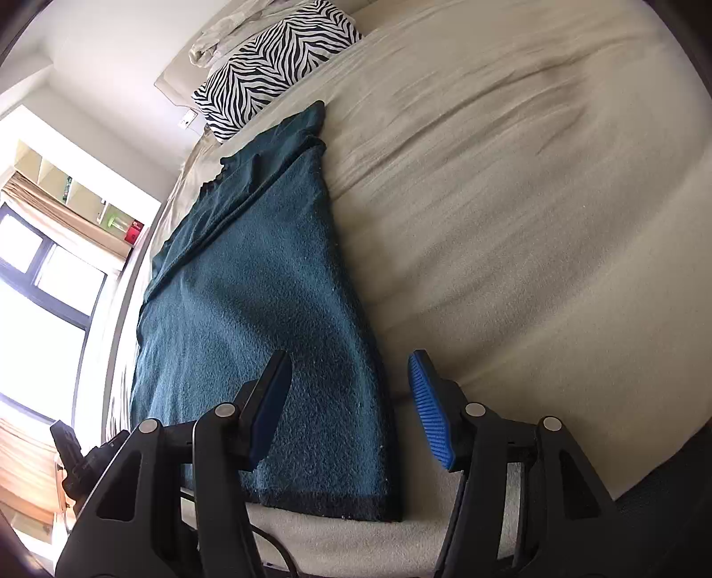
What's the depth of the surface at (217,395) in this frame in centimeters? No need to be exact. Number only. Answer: 18
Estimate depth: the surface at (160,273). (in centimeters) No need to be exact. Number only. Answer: 40
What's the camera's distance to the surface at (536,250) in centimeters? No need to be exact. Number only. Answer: 10
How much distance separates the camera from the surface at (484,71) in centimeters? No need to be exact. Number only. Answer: 17
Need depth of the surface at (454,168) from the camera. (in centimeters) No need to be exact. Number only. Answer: 14
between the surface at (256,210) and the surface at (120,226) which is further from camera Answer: surface at (120,226)
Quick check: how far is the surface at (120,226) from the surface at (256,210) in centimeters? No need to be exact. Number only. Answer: 242
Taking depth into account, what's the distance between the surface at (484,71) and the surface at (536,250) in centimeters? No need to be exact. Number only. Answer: 19
